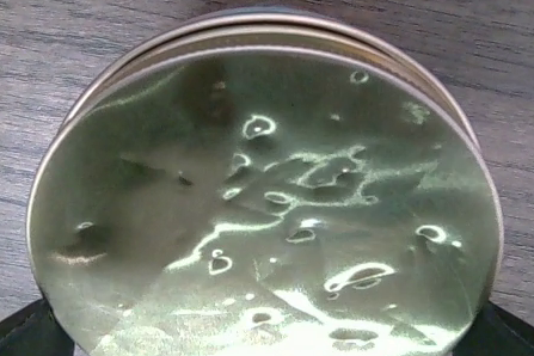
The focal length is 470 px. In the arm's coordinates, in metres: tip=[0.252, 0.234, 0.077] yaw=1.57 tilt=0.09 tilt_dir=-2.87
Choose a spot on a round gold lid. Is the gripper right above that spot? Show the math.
Round gold lid: at (262, 232)
Where the gripper would land: (261, 327)
Offset right in the image ≈ 0.000 m
Offset up in the image ≈ 0.026 m
Image right, in the arm's axes = (cos(yaw), sin(yaw)) = (cos(1.57), sin(1.57)) = (0.001, 1.000)
Image up, in the arm's axes = (-sin(yaw), cos(yaw)) = (-1.000, 0.001)
Move = offset right * image right + offset up * image up = 0.000 * (0.001, 1.000) + 0.026 * (-1.000, 0.001) = (-0.026, 0.000) m
Target = tip + move = (0.252, 0.234) + (-0.026, 0.000) = (0.226, 0.234) m
Length of the move = sqrt((-0.026)^2 + 0.000^2) = 0.026 m
Lined up (within 0.02 m)? 0.026 >= 0.02, so no
